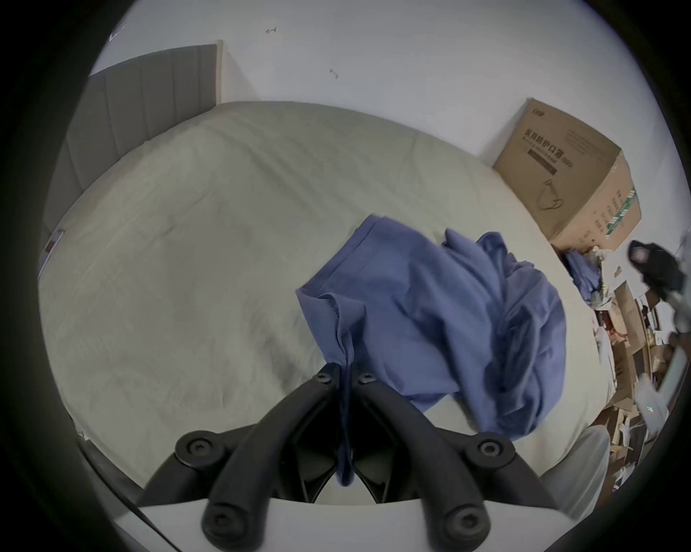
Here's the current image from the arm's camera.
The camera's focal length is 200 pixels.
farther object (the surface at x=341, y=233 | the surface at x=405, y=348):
the surface at x=341, y=233
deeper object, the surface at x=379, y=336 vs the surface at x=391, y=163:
the surface at x=391, y=163
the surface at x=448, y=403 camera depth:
16.3 centimetres
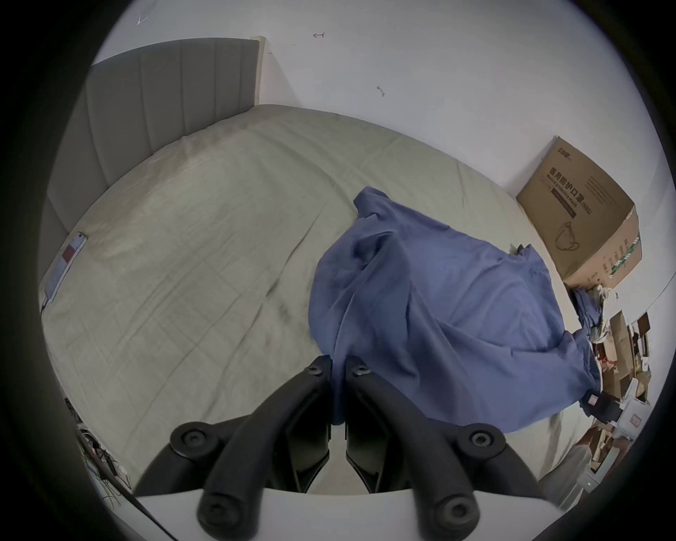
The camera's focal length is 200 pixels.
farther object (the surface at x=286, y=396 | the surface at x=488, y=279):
the surface at x=488, y=279
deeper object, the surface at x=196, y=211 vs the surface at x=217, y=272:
the surface at x=196, y=211
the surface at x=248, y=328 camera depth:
17.6 centimetres
